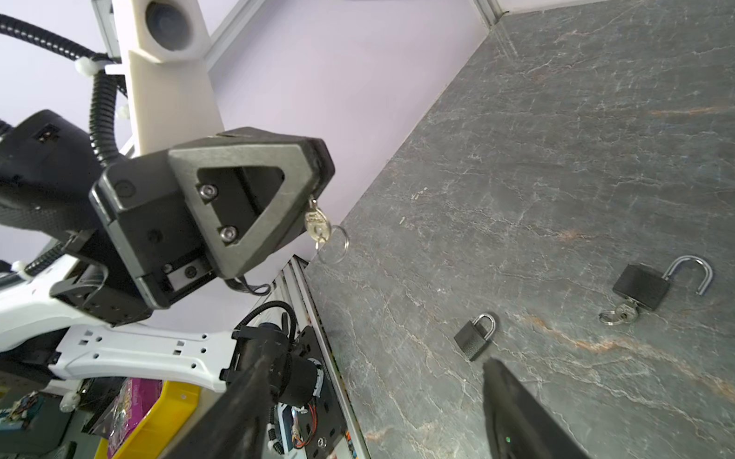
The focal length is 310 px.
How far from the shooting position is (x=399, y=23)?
64.4 cm

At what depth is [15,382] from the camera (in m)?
0.364

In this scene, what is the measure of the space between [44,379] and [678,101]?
2.563 ft

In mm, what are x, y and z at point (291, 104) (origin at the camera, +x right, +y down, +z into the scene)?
(-156, -242, 627)

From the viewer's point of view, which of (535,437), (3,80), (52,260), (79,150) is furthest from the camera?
(3,80)

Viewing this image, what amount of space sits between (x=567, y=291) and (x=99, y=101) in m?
0.410

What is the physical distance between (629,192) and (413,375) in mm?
320

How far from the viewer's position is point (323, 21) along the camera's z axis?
0.587m

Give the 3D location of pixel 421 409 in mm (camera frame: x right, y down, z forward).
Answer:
(65, 196, 387)

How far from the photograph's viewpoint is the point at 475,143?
528mm

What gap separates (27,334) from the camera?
0.318m

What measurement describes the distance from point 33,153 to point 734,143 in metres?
0.554

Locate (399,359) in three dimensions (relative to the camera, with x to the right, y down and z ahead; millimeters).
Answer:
(44, 163, 440)

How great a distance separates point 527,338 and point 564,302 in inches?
2.03

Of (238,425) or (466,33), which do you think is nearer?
(238,425)

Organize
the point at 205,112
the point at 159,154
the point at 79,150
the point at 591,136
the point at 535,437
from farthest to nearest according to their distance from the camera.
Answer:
the point at 591,136
the point at 79,150
the point at 205,112
the point at 159,154
the point at 535,437

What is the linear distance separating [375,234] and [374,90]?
310 millimetres

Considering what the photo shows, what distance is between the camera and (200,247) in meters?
0.170

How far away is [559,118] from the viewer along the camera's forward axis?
1.420 ft

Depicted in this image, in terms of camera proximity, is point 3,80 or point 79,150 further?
point 3,80

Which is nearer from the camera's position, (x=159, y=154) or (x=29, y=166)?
(x=159, y=154)

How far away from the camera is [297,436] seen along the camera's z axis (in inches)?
19.32

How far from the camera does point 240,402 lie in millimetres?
81
